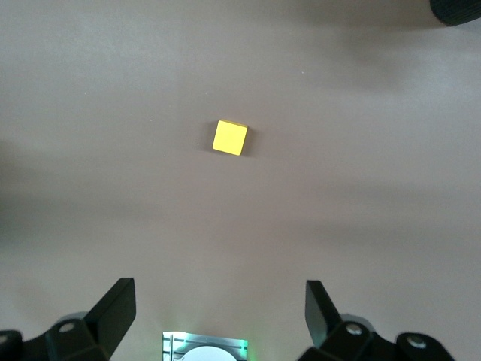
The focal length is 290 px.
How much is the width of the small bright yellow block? ~48 mm
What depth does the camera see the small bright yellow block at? ~493 mm
